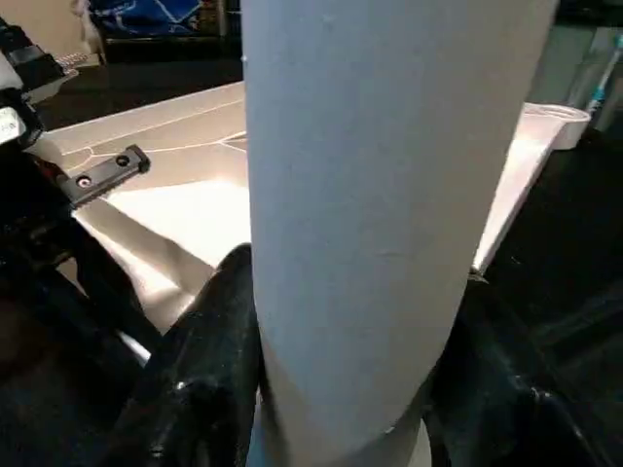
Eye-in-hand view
Question: Can you measure the leg @ (390, 194) to the spot at (442, 336)?
[A] 1.2 cm
[B] 3.3 cm
[C] 2.0 cm
Answer: [B]

Question: I need to know: is the leg @ (390, 194) over 10 cm from the camera?
[A] Yes
[B] No
Answer: [B]

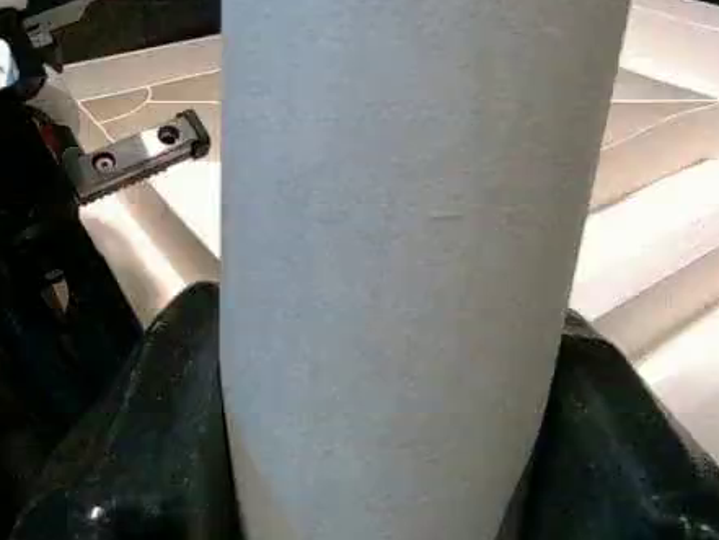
Question: Can you measure the leg @ (413, 193) to the spot at (232, 516)?
[A] 0.4 cm
[B] 0.9 cm
[C] 2.0 cm
[D] 4.3 cm
Answer: [D]

Question: I need to know: is the leg @ (413, 193) over 10 cm from the camera?
[A] No
[B] Yes
Answer: [A]

